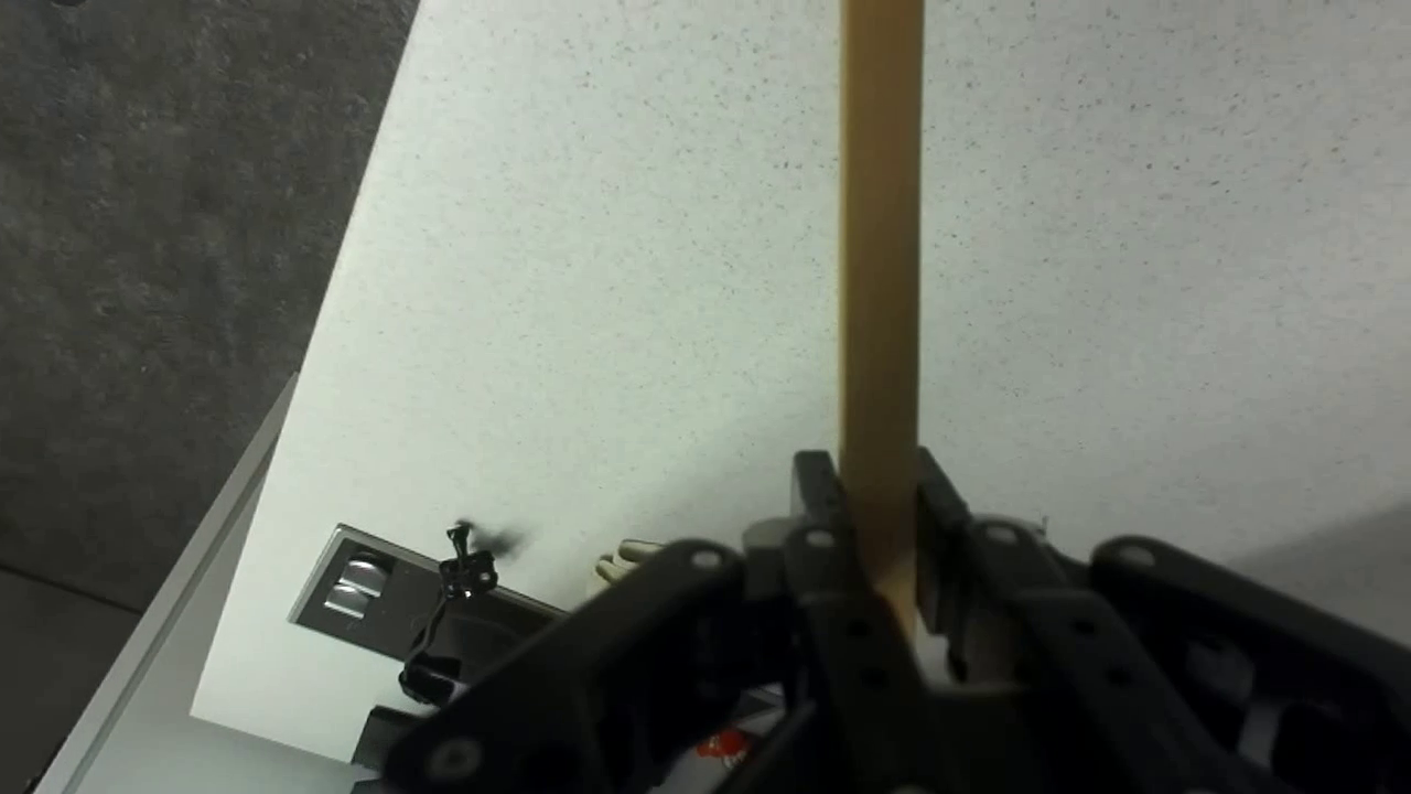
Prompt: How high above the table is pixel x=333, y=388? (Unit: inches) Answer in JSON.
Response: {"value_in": 0.0}

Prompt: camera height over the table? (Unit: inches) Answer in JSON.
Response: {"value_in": 12.2}

